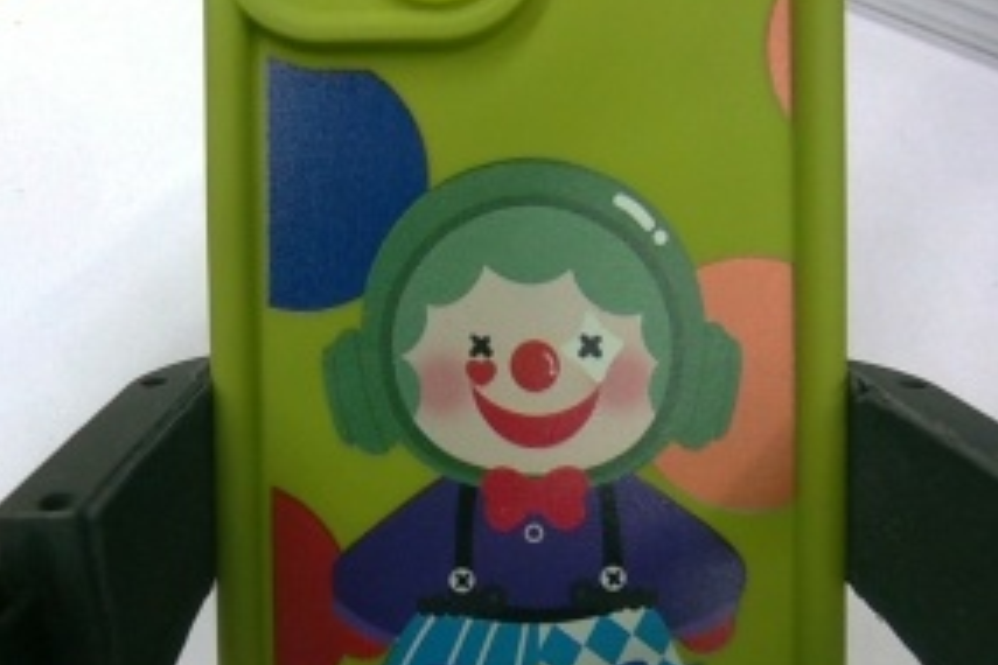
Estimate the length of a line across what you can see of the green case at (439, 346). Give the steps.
Actual size: about 6.5 cm
Endpoints: (215, 346), (842, 346)
Size in the image = 842 - 215 = 627 px
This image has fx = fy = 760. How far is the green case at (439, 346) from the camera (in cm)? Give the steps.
Depth = focal length * actual size / size in the image = 760 * 6.5 / 627 = 7.9 cm
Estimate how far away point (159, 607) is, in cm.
7.1
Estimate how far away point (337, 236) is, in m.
0.078
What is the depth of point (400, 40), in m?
0.075
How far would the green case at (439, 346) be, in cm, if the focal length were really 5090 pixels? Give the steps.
Depth = focal length * actual size / size in the image = 5090 * 6.5 / 627 = 52.8 cm
